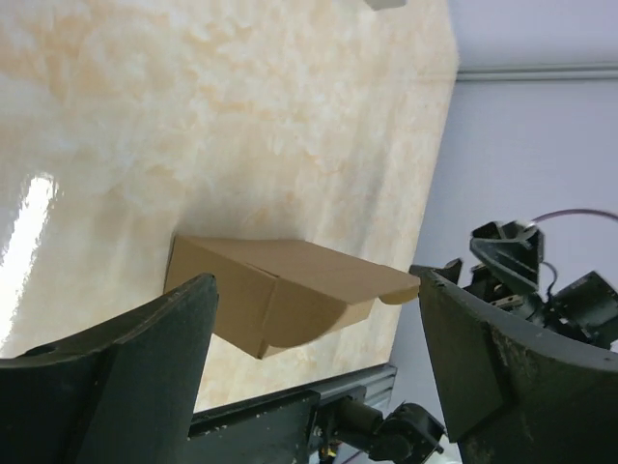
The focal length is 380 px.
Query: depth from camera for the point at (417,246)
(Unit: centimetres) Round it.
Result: 88 centimetres.
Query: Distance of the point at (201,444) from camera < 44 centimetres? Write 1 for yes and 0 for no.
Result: 1
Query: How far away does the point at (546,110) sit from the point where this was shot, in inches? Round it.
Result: 32 inches.
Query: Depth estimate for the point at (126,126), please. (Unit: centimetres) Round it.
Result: 22 centimetres.
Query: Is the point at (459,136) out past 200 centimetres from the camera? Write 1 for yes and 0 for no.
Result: 0
